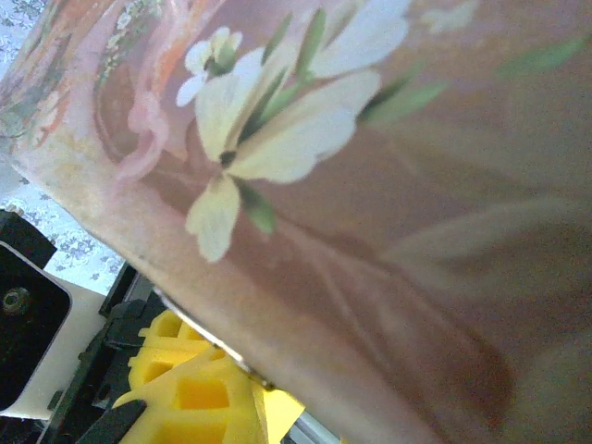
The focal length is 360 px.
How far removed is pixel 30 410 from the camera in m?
0.13

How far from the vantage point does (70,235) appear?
0.57 m

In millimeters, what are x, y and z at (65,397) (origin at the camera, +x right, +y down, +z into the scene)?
(-87, 66, 134)

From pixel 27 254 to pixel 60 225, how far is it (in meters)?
0.52

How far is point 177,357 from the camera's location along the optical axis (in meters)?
0.12

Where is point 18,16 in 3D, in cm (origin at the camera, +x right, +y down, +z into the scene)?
(-36.7, -27.2, 47.3)

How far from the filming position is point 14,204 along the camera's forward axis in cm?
51.3

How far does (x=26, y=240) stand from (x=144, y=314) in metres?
0.05

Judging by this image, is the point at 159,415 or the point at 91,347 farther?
the point at 91,347

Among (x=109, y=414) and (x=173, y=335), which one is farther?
(x=173, y=335)

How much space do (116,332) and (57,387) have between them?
1.18 inches

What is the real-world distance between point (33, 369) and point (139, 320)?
0.04 meters

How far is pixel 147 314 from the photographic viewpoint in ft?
0.47

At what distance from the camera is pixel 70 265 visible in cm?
58.0

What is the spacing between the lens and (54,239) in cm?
55.6

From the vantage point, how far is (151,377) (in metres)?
0.12

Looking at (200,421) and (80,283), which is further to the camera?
(80,283)
